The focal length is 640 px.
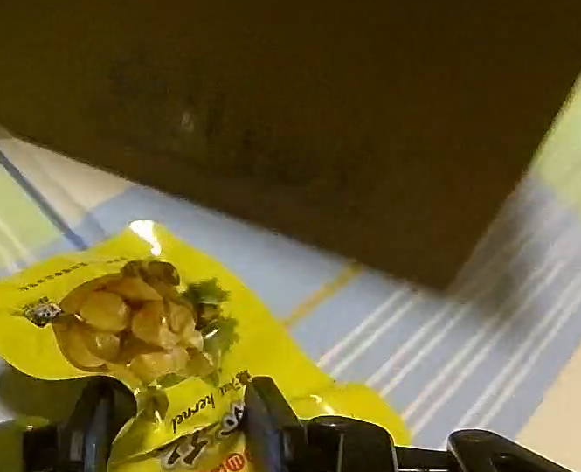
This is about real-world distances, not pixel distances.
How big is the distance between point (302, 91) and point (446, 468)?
10.6 cm

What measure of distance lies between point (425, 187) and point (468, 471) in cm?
10.6

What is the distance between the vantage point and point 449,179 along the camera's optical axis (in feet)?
0.568

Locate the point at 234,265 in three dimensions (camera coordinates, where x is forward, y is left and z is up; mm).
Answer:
(197, 17, -9)

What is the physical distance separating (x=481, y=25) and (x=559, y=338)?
11.8 cm

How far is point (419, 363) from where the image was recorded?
0.190 m

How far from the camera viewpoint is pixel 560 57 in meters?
0.139

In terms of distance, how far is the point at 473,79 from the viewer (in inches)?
5.90

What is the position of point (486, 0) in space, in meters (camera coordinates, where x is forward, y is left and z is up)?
(0.135, -0.045, 0.052)

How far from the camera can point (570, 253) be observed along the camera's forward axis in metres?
0.240

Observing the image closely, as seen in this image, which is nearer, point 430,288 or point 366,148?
point 366,148

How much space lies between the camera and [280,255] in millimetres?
204

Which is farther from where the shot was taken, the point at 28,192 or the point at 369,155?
the point at 28,192

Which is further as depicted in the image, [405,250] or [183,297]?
[405,250]

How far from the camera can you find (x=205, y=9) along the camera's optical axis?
0.510ft

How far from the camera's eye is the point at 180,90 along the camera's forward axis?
176mm

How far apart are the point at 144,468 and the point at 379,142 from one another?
0.100 m
